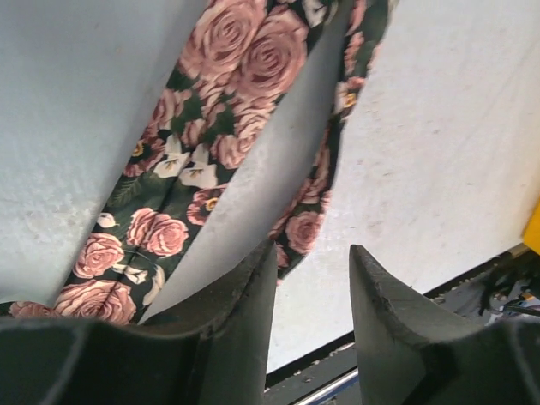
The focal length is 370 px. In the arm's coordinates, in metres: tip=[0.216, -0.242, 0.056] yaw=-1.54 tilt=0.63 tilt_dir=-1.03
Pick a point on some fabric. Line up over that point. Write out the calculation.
Fabric: at (253, 38)
Spot straight below the gripper: (256, 194)
Offset right in the image: about -0.005 m
Offset up in the image: about 0.076 m
Image right, in the arm's axes = (cos(yaw), sin(yaw)) = (cos(-1.54), sin(-1.54)) = (0.031, -1.000)
Image up, in the arm's axes = (-sin(yaw), cos(yaw)) = (1.000, 0.031)
Move = offset right * image right + offset up * image up = -0.005 * (0.031, -1.000) + 0.076 * (1.000, 0.031) = (0.076, 0.007) m
New position = tip + move = (0.216, -0.242) + (0.076, 0.007) = (0.292, -0.235) m
Distance to move = sqrt(0.076^2 + 0.007^2) = 0.076 m
Already lined up (within 0.02 m)? 0.076 >= 0.02, so no
